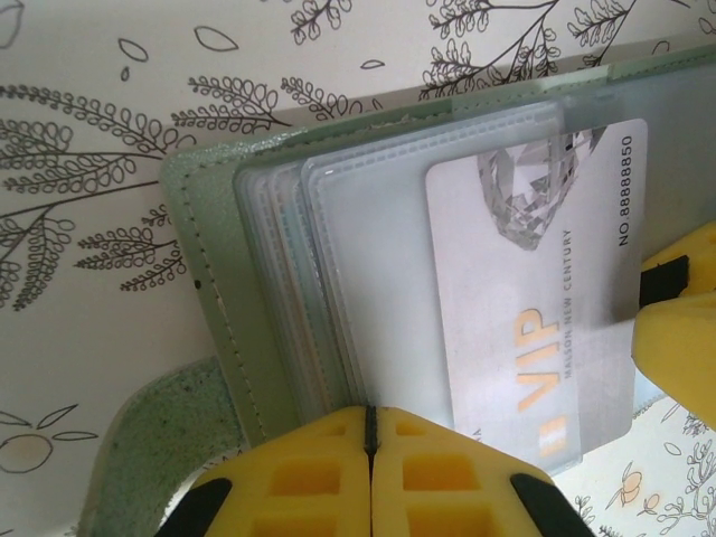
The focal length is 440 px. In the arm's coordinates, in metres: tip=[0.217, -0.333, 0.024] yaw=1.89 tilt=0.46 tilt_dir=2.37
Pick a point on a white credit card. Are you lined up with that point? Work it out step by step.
White credit card: at (535, 223)
Where the gripper would land: (351, 404)
Offset right in the image ≈ 0.033 m
Offset up in the image ≈ 0.043 m
Image right, in the arm's axes = (cos(yaw), sin(yaw)) = (cos(1.89), sin(1.89)) = (-0.314, 0.949)
Image up, in the arm's axes = (-sin(yaw), cos(yaw)) = (-0.949, -0.314)
Move = offset right · image right + offset up · image up = 0.033 · (-0.314, 0.949) + 0.043 · (-0.949, -0.314) = (-0.051, 0.018) m
Target = tip + move = (0.217, -0.333) + (-0.051, 0.018) = (0.166, -0.315) m
Distance to move = √((-0.051)² + 0.018²) = 0.054 m
Lined up (within 0.02 m)? 0.054 ≥ 0.02, so no
